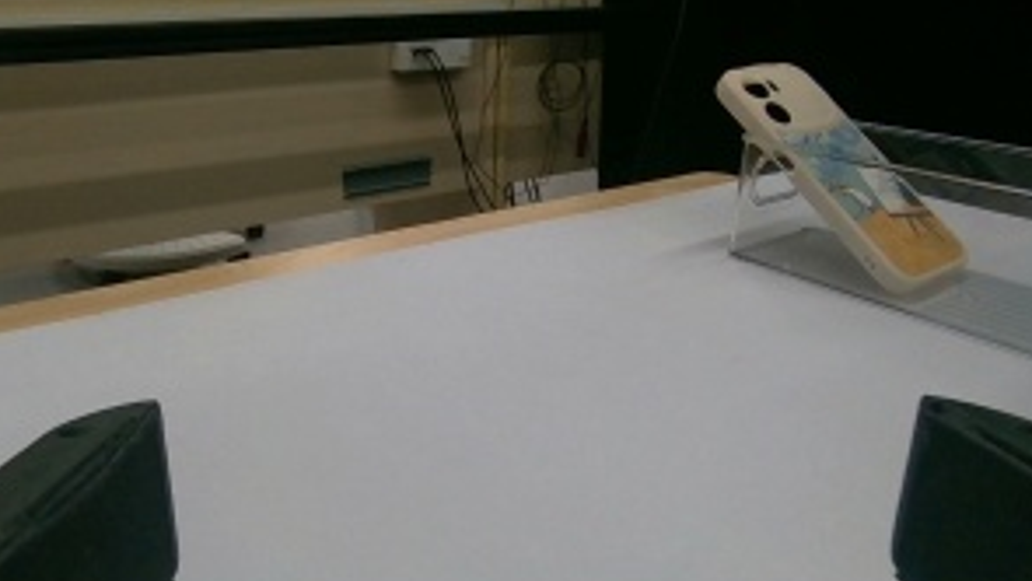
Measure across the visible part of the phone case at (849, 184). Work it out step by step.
True span ≈ 17.0 cm
Edges: (744, 67), (936, 280)
Span in pixels = √((936 - 744)² + (280 - 67)²) = 287 px
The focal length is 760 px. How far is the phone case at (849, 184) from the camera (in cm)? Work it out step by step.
Depth = focal length · true span / span in pixels = 760 · 17.0 / 287 = 45.0 cm
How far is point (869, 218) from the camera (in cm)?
41.6
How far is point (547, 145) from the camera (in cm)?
182.2
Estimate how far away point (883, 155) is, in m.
0.459
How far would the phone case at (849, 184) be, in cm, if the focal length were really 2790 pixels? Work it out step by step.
Depth = focal length · true span / span in pixels = 2790 · 17.0 / 287 = 165.3 cm
